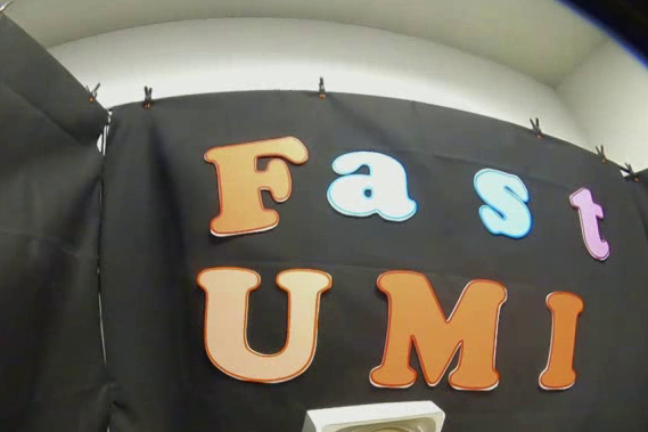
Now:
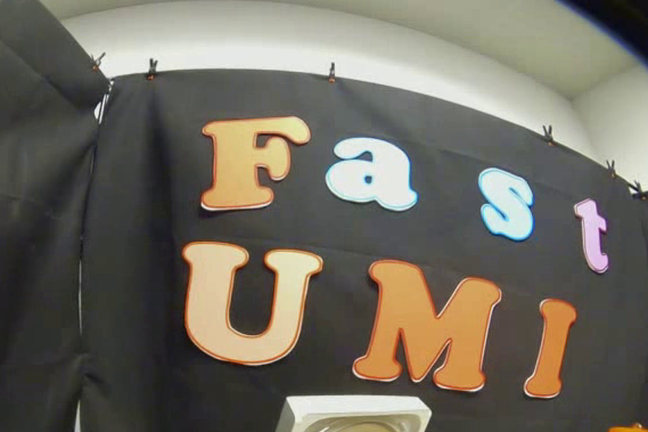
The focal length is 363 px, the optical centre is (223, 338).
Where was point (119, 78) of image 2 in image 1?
[116, 108]
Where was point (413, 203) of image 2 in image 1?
[413, 212]
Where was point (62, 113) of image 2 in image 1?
[66, 148]
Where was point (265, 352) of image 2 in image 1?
[284, 370]
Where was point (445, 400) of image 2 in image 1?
[462, 401]
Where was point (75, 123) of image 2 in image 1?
[80, 158]
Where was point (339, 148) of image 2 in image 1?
[337, 164]
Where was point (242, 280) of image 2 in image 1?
[256, 302]
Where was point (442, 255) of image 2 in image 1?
[446, 261]
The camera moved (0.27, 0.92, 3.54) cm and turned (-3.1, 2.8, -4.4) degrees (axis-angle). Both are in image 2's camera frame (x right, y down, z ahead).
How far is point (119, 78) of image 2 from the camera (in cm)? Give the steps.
In image 1: (116, 108)
Lens distortion: too large to triangulate
Estimated depth ≈ 83.1 cm
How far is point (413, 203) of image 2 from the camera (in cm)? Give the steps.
In image 1: (413, 212)
Lens distortion: too large to triangulate
Estimated depth ≈ 73.3 cm
